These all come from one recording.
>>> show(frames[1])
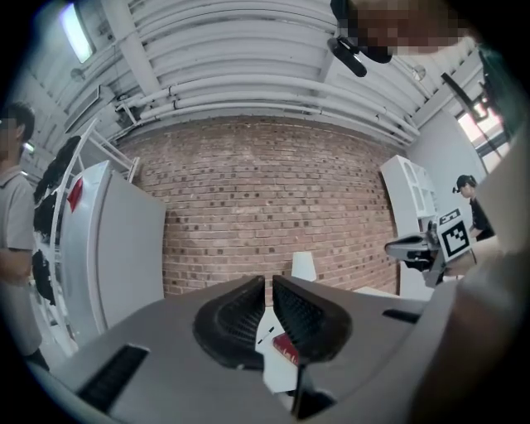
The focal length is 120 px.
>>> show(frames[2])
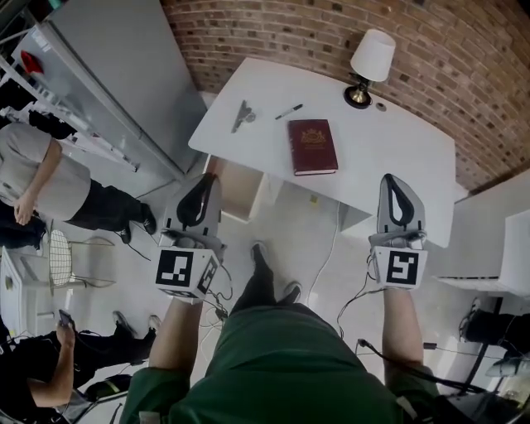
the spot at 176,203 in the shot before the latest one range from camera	0.890 m
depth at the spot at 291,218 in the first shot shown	0.932 m
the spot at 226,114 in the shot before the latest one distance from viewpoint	1.187 m
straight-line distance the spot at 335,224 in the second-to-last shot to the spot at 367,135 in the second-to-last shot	1.537 m
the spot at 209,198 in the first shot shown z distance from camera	0.921 m
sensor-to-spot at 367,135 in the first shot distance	1.334 m
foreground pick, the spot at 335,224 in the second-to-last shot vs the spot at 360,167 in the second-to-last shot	The spot at 335,224 in the second-to-last shot
